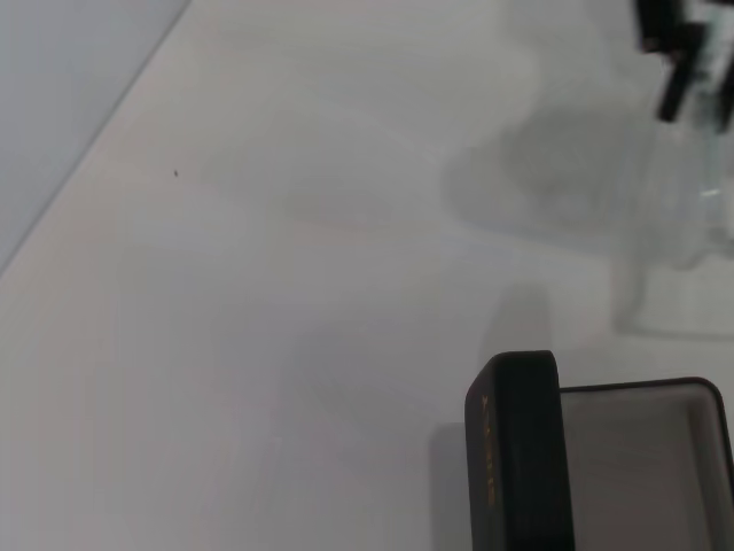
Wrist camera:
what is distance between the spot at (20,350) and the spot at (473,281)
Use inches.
9.6in

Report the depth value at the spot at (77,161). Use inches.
15.9in

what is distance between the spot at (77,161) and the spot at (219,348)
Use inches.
5.9in

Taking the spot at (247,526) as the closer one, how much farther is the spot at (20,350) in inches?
2.8in

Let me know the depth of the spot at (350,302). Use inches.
13.1in

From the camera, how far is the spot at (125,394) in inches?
13.8in

